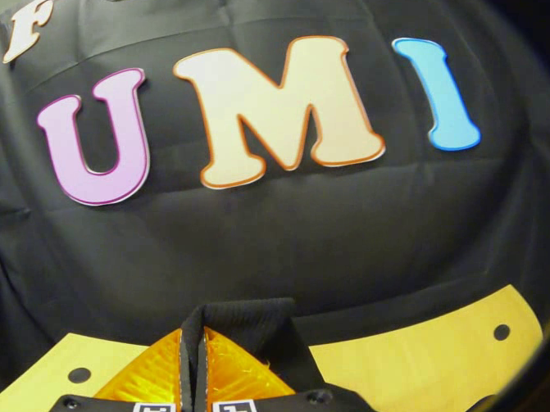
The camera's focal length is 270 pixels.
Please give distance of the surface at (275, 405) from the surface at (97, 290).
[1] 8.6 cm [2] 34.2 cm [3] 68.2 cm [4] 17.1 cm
[3]
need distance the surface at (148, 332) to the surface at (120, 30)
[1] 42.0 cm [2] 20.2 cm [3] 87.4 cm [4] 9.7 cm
[3]
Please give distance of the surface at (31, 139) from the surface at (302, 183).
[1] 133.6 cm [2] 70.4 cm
[2]
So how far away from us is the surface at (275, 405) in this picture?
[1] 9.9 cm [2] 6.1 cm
[2]
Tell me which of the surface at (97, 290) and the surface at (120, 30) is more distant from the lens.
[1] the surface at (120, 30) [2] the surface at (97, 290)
[2]
